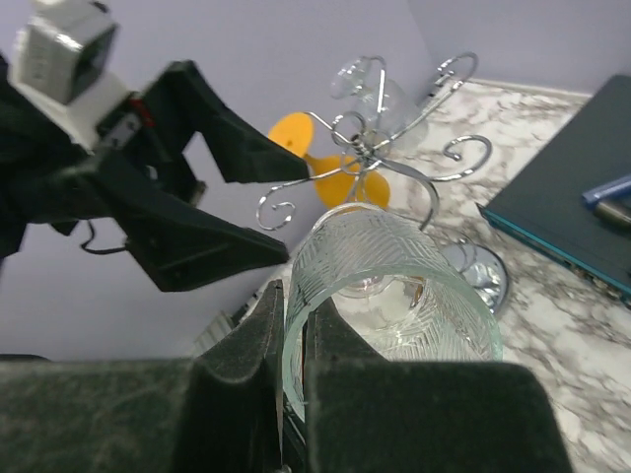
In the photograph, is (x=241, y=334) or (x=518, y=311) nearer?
(x=241, y=334)

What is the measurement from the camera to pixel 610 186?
0.485 metres

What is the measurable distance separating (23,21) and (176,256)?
17.88 inches

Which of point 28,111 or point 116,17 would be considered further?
point 116,17

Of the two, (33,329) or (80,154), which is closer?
(80,154)

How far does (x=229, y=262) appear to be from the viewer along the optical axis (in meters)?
0.247

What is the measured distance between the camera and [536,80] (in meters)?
0.705

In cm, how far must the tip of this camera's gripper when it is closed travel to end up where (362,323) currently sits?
4.1

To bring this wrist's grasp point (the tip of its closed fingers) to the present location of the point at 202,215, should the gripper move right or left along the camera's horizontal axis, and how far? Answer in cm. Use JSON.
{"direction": "left", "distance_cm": 6.2}

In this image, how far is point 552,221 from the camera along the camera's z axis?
0.523 meters

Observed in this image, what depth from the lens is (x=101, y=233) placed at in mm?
656

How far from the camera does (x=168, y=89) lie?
273 mm

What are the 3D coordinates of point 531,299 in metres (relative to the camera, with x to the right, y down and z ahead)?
(0.295, 0.083, 0.530)

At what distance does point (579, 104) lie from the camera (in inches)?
25.27

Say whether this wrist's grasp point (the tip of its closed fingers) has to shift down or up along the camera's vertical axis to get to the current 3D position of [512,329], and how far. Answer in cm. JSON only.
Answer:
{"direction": "down", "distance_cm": 10.4}

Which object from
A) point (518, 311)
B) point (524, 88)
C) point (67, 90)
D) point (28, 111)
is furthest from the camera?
point (524, 88)

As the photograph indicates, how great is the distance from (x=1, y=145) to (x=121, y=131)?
0.075 meters

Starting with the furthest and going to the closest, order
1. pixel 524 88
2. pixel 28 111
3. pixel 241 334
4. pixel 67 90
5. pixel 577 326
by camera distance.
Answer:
pixel 524 88 > pixel 577 326 > pixel 28 111 > pixel 67 90 > pixel 241 334

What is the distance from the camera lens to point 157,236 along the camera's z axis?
22.9 centimetres

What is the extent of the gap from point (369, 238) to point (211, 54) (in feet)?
2.023

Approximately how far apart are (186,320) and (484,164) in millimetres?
675

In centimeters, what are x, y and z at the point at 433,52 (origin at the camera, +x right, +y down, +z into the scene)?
(25.4, -41.4, 85.0)

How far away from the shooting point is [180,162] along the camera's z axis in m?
0.294

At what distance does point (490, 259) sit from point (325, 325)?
21.32 inches

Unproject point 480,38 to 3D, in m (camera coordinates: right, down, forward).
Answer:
(0.308, -0.381, 0.726)

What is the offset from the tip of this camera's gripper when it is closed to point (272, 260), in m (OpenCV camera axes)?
(-0.023, -0.006, 0.097)

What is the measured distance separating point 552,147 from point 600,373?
0.326 metres
